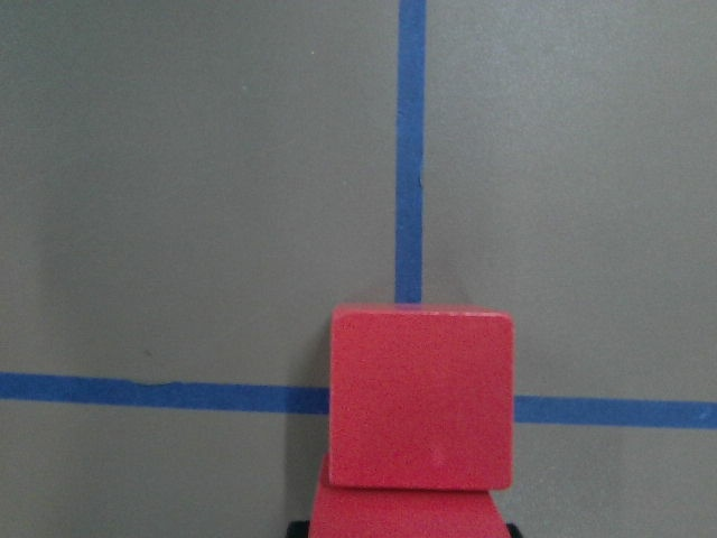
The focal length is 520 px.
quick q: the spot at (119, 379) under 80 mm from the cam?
no

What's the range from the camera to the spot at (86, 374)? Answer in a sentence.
Its depth is about 196 mm.

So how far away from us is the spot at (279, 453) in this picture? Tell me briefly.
194 mm, roughly.

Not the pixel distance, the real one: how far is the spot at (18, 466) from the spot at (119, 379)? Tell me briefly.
approx 52 mm

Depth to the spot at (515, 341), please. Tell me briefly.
Somewhere near 193 mm.

